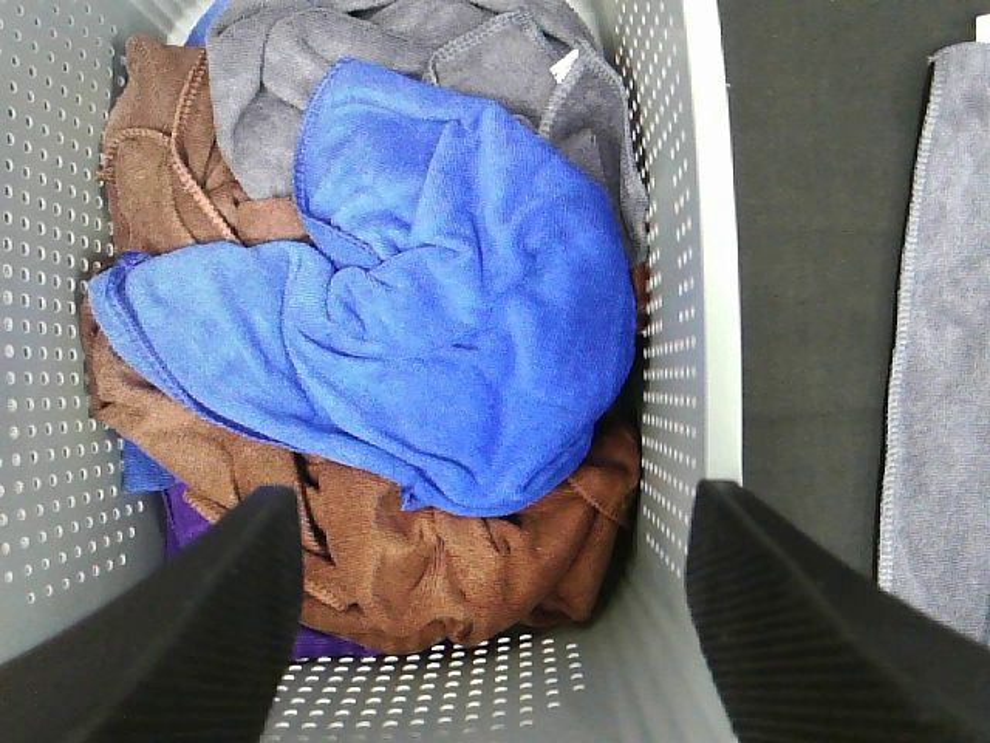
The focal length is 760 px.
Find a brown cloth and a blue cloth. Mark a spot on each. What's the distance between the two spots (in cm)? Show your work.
Brown cloth: at (399, 581), depth ≈ 32.6 cm
Blue cloth: at (441, 349), depth ≈ 33.9 cm
Difference in the image plane ≈ 10.0 cm
Depth difference = 33.9 - 32.6 = 1.3 cm
Distance = sqrt(difference in the image plane^2 + depth difference^2) = sqrt(10.0^2 + 1.3^2) = 10.1 cm
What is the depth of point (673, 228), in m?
0.284
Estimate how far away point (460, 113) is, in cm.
32.8
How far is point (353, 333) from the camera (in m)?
0.338
